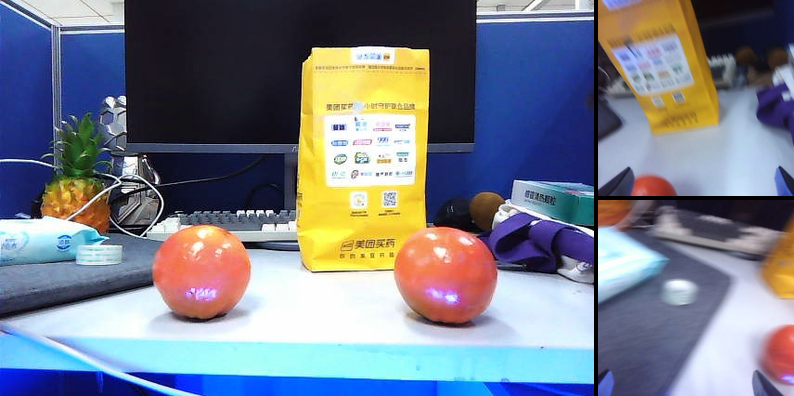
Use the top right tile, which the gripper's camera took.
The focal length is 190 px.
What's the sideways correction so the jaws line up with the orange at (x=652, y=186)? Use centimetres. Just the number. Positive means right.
-7

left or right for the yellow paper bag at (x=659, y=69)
left

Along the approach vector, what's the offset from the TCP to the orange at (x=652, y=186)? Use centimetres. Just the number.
7

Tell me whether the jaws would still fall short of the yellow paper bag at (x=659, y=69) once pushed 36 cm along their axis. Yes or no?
no

